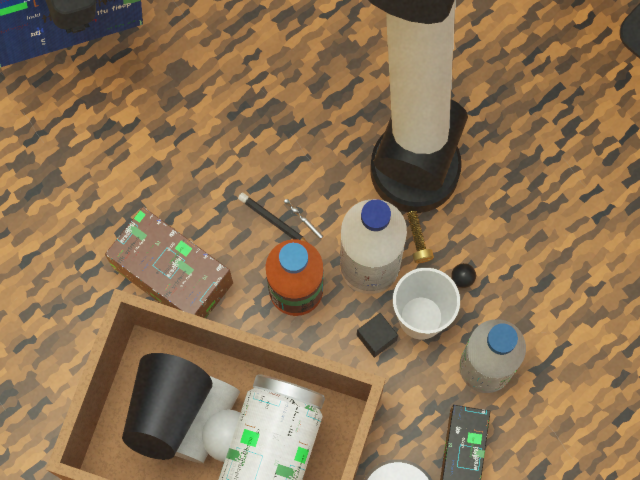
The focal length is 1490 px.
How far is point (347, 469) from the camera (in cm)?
151.6
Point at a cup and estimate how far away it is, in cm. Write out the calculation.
Location: (164, 404)
Endpoints: (137, 451), (183, 358)
Size in the image = √((183 - 137)² + (451 - 358)²) = 104 px
Real size ≈ 10.6 cm
Depth = focal length × real size / size in the image = 1490 × 10.6 / 104 = 151.9 cm
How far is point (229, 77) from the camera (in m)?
1.755
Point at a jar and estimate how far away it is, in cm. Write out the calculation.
Location: (274, 432)
Endpoints: (236, 425), (311, 449)
Size in the image = √((311 - 236)² + (449 - 425)²) = 79 px
Real size ≈ 8.0 cm
Depth = focal length × real size / size in the image = 1490 × 8.0 / 79 = 150.9 cm
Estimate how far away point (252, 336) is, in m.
1.552
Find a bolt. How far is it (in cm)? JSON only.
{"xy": [419, 240], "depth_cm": 168.7}
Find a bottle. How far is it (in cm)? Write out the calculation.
Location: (492, 355)
Endpoints: (467, 343), (517, 368)
Size in the image = √((517 - 467)² + (368 - 343)²) = 56 px
Real size ≈ 5.8 cm
Depth = focal length × real size / size in the image = 1490 × 5.8 / 56 = 154.3 cm
